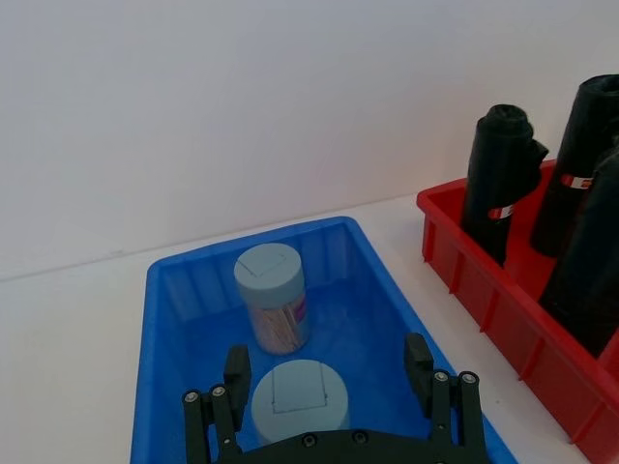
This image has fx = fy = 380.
- Depth of the spot at (131, 67) from the viewer?
- Roughly 32.3 cm.
- Not the pixel distance, the real one: how far is the spot at (524, 285) from the spot at (537, 202)?
- Roughly 10.3 cm.
- how far between the spot at (573, 412) and the spot at (262, 108)
- Roughly 34.1 cm.
- Measure the straight-line distance from the spot at (227, 203) to the spot at (131, 67).
- Roughly 16.2 cm.
- Report the depth value at the spot at (227, 203).
- Roughly 42.4 cm.
- Find the distance between the spot at (262, 108) and the camera.
- Roughly 37.3 cm.
- Find the depth of the spot at (277, 42).
- Roughly 34.3 cm.
- Range to the spot at (537, 202)?
- Roughly 39.7 cm.
